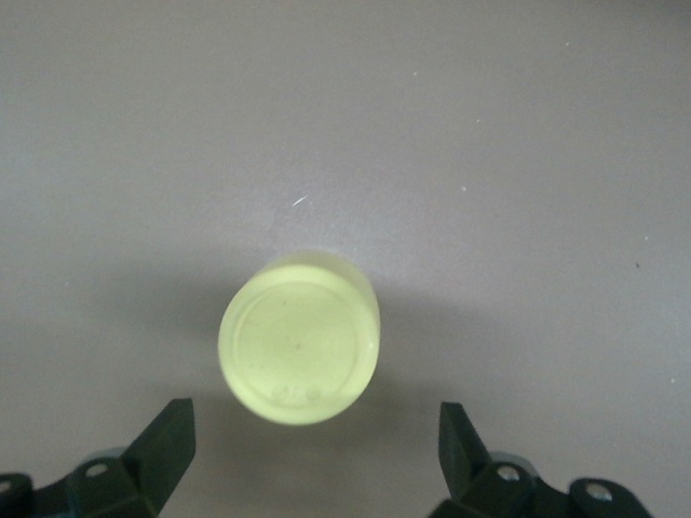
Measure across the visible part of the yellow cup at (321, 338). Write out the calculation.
Actual size ≈ 5.6 cm
Opposite edges: (219, 338), (378, 338)
Apparent size = 378 − 219 = 159 px
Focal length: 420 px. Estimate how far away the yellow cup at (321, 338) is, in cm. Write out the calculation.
Distance from the camera = focal length × actual size ÷ apparent size = 420 × 5.6 ÷ 159 = 14.8 cm
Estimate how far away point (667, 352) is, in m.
0.235
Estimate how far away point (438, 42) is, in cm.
23.6
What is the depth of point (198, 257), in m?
0.225
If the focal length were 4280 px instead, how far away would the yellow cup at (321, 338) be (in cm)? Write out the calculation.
Distance from the camera = focal length × actual size ÷ apparent size = 4280 × 5.6 ÷ 159 = 150.7 cm
